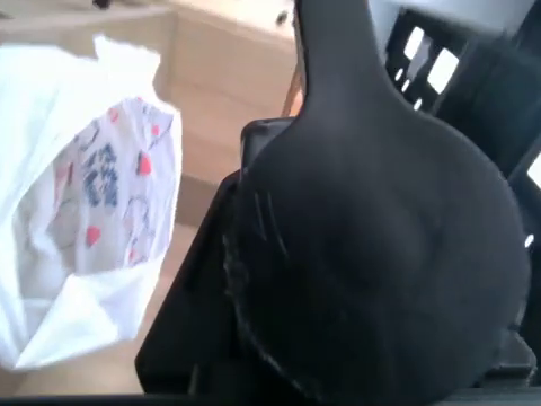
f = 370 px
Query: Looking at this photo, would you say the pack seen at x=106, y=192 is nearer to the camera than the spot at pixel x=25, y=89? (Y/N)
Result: N
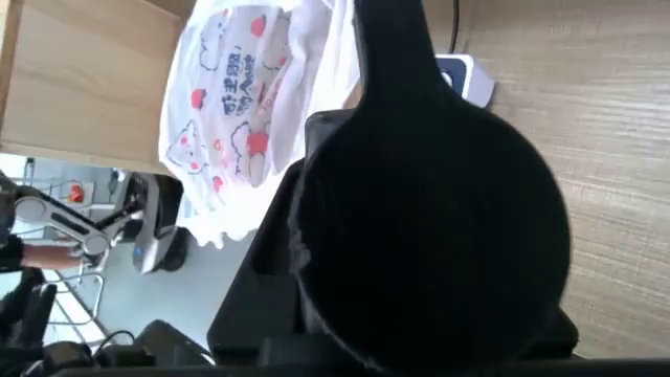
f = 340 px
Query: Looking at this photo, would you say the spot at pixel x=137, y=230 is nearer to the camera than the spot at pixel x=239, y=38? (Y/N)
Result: N
